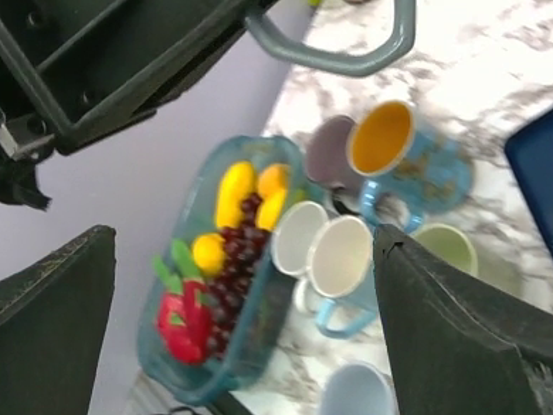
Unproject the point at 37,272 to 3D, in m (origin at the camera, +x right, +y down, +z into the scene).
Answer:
(-0.046, 0.012, 0.106)

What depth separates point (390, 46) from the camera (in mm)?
146

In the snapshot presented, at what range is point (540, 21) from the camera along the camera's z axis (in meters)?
0.609

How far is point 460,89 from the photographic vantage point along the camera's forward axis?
662 mm

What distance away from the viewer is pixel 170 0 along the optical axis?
15.3 centimetres

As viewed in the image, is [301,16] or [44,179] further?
[301,16]

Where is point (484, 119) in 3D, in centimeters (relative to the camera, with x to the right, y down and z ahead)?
(23.3, -9.9, 62.0)

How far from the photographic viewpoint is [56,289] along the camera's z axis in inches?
4.11

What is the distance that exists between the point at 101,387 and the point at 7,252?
28.1 centimetres

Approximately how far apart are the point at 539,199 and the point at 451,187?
84mm

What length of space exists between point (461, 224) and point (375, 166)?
0.111m

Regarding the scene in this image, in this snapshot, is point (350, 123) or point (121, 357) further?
point (121, 357)

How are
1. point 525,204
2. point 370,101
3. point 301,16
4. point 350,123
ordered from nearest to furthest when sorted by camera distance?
point 525,204, point 350,123, point 370,101, point 301,16

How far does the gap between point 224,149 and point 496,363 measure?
81.8 cm

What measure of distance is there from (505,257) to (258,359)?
33.2cm

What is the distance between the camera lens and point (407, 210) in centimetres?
65.4

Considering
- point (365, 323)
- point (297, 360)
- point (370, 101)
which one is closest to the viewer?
point (365, 323)

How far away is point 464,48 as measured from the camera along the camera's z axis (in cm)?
68.0

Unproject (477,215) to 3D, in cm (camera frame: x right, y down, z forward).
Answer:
(20.9, 0.8, 58.6)

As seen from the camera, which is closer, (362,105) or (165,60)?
(165,60)

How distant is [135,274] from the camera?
916 mm

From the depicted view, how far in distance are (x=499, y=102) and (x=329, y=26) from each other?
15.71 inches

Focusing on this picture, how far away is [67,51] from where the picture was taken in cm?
16.7
